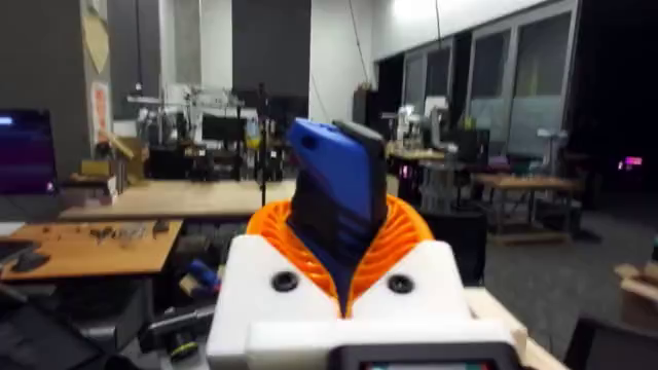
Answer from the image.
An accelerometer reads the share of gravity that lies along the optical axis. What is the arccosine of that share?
81°
